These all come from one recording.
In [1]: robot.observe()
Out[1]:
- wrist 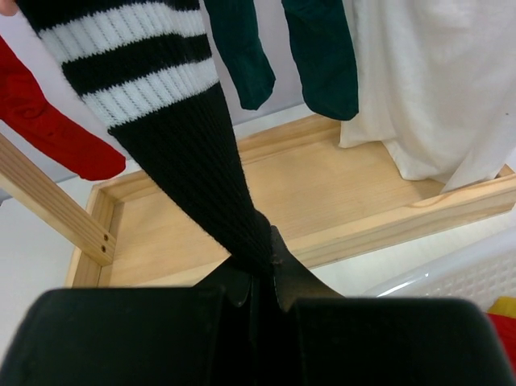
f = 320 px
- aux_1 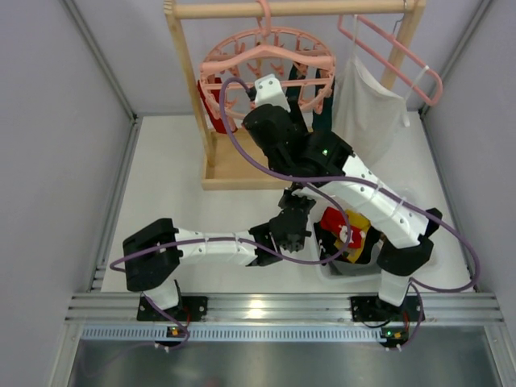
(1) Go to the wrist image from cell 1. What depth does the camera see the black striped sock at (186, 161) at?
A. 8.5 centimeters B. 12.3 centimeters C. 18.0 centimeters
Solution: A. 8.5 centimeters
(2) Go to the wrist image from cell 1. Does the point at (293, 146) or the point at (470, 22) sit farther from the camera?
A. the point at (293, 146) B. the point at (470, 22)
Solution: A. the point at (293, 146)
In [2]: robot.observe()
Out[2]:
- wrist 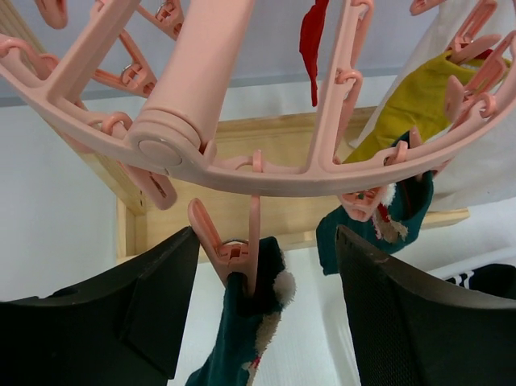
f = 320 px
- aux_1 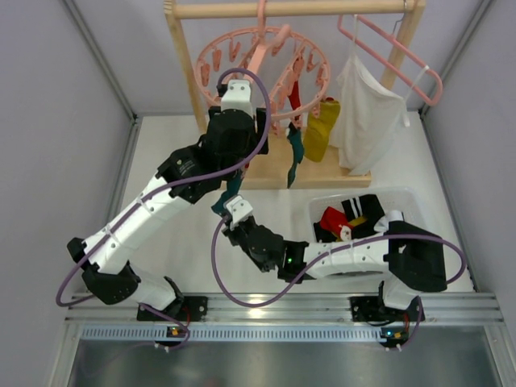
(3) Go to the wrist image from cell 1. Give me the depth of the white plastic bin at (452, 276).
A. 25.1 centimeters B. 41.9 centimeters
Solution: A. 25.1 centimeters
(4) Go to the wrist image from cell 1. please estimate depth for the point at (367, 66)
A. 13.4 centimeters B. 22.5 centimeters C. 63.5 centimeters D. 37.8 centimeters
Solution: D. 37.8 centimeters
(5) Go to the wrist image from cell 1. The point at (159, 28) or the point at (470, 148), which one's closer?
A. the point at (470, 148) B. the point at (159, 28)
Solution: B. the point at (159, 28)
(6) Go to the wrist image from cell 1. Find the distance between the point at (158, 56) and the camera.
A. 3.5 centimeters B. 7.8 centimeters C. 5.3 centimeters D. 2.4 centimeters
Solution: B. 7.8 centimeters
